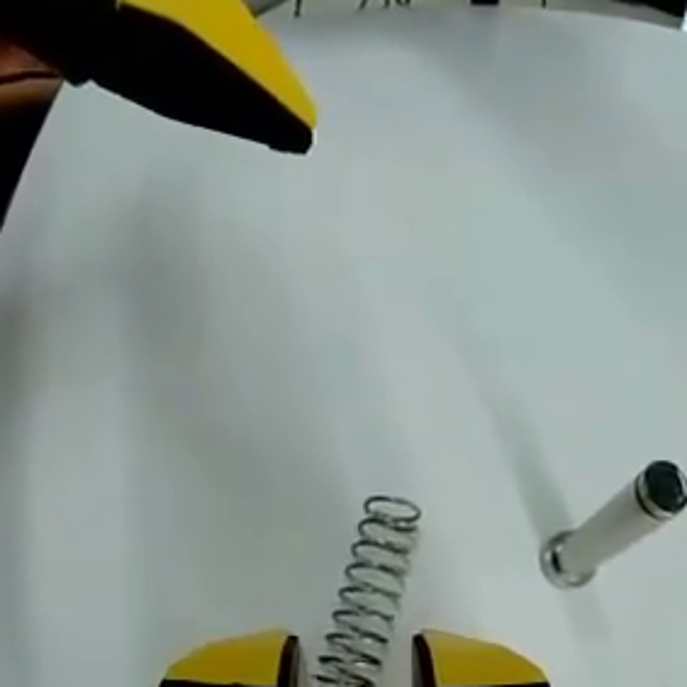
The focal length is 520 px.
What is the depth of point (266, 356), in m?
0.175
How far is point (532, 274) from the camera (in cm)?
18.9
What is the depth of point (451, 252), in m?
0.196
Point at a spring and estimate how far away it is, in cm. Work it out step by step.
Position in the image: (369, 610)
Edges: (344, 585), (400, 602)
Apparent size = sqrt((400 - 344)**2 + (602 - 585)**2) = 59 px
Actual size ~ 1.6 cm
Depth = focal length * actual size / apparent size = 520 * 1.6 / 59 = 14.1 cm
